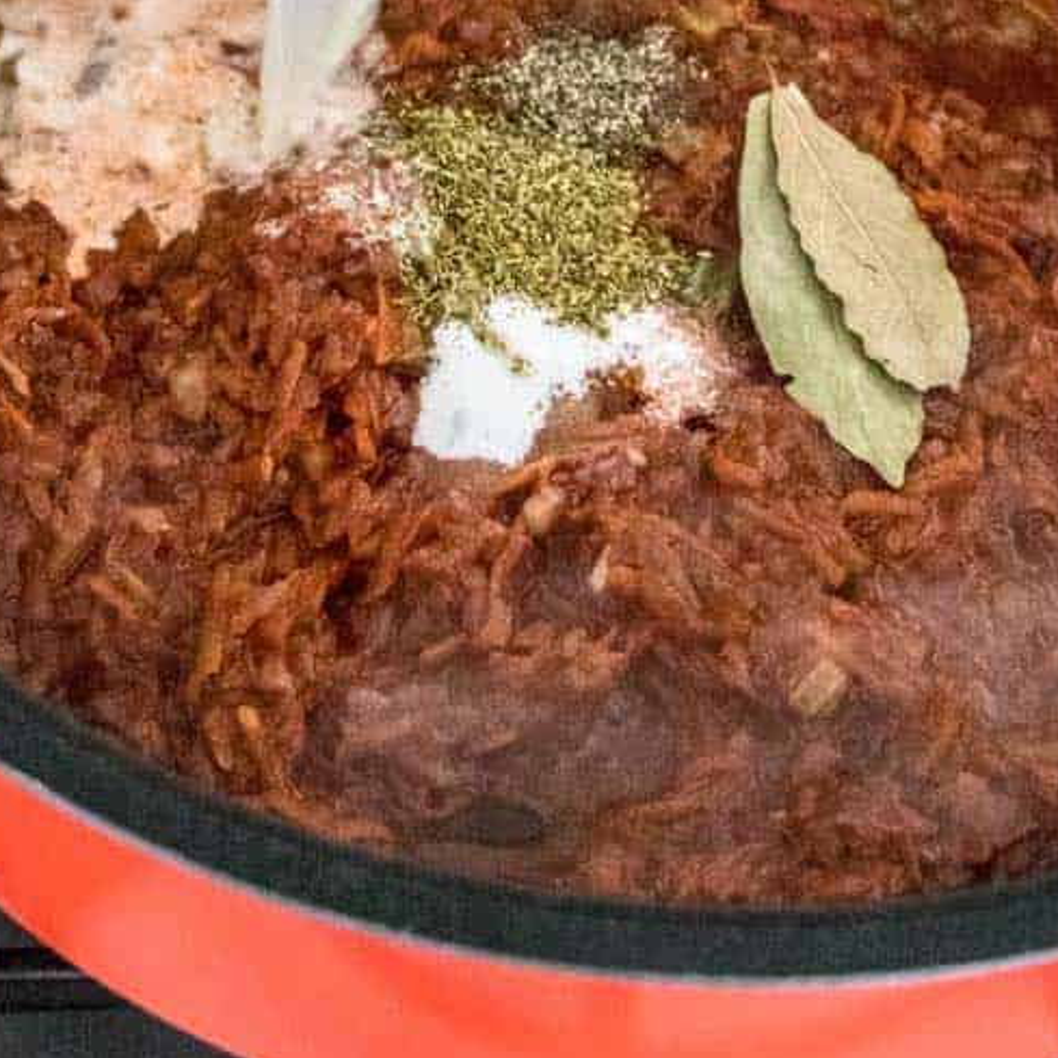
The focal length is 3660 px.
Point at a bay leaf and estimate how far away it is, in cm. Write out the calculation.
Pixel: (814, 323)
Edges: (749, 109), (894, 487)
Size in pixels = √((894 − 749)² + (487 − 109)²) = 405 px
Actual size ≈ 6.7 cm
Depth = focal length × actual size / size in pixels = 3660 × 6.7 / 405 = 60.5 cm
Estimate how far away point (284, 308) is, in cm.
60.5
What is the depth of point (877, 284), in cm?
60.8
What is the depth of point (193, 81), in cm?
64.3
